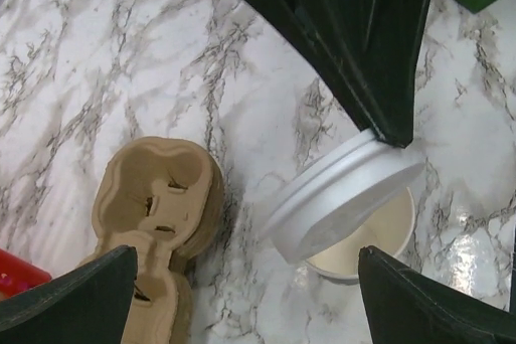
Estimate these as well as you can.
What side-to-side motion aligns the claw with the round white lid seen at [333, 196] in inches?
1.3 inches right
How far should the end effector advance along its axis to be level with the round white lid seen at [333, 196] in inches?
~0.7 inches
